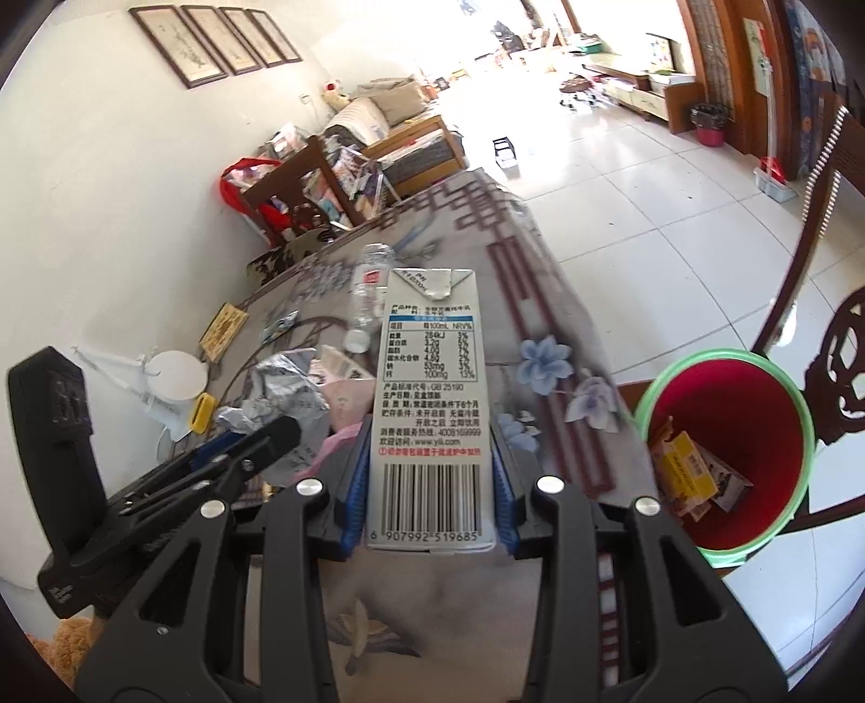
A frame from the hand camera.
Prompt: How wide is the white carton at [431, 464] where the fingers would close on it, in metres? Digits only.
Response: 0.037

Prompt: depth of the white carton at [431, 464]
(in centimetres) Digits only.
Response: 9.6

